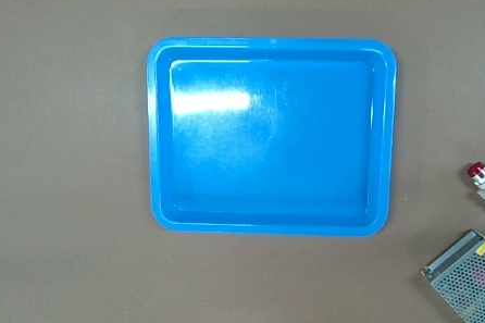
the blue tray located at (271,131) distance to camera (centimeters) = 59.8
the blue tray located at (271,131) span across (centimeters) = 33.3
